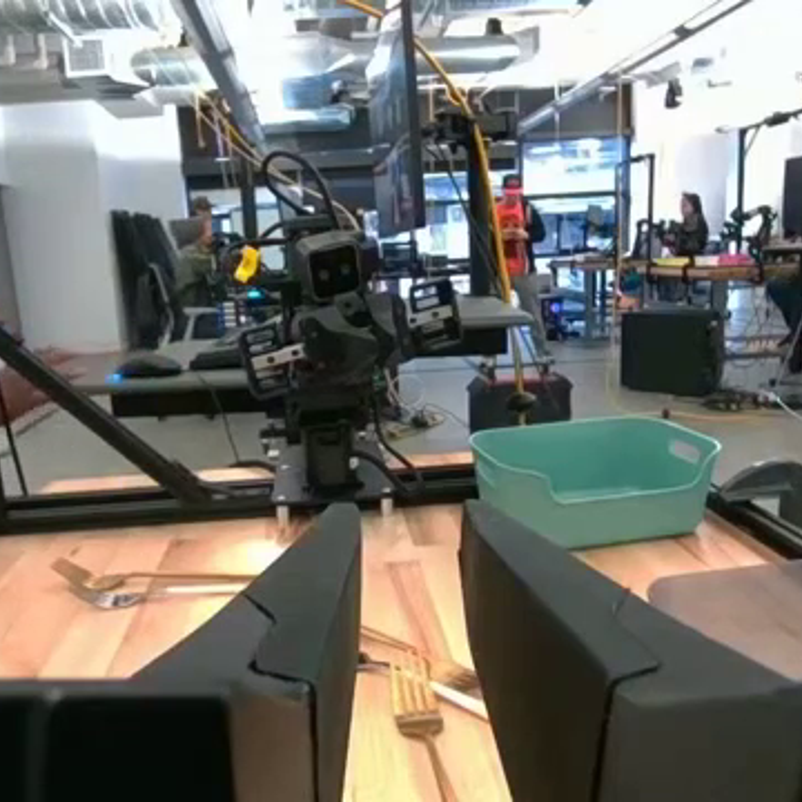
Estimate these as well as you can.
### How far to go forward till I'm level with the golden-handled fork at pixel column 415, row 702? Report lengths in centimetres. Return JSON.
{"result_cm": 24.6}

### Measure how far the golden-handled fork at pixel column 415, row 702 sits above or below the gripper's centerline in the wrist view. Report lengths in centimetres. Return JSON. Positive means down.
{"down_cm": 26.3}

